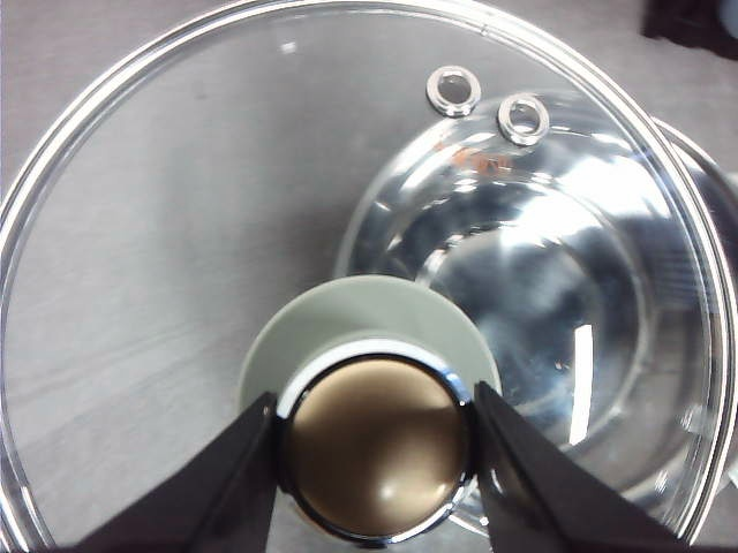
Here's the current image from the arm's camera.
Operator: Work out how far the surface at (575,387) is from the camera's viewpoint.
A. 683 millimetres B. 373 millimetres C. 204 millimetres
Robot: B
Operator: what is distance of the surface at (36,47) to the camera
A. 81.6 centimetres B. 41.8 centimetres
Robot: B
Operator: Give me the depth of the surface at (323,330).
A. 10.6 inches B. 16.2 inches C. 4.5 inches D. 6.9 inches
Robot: C
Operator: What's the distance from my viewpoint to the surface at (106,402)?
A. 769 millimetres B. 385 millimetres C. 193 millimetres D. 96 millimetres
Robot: B
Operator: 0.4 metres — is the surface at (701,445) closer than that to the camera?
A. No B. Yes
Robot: B
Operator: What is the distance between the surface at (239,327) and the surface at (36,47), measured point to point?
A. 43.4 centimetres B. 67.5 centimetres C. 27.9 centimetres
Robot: C
